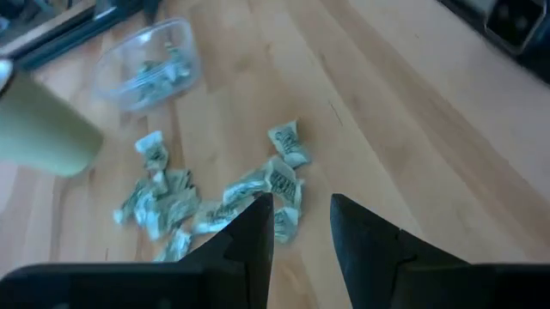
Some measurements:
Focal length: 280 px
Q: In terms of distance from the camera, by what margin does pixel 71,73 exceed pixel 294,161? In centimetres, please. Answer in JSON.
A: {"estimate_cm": 23.1}
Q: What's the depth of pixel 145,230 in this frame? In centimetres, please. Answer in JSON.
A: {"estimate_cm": 27.4}
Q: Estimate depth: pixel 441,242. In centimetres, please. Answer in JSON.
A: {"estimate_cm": 19.0}
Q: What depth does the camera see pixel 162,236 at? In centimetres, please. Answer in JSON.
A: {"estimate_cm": 26.4}
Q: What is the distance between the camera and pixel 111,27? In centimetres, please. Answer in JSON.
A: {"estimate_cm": 51.6}
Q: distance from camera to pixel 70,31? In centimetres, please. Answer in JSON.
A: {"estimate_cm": 52.5}
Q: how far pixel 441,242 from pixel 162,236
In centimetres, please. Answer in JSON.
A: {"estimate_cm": 23.4}
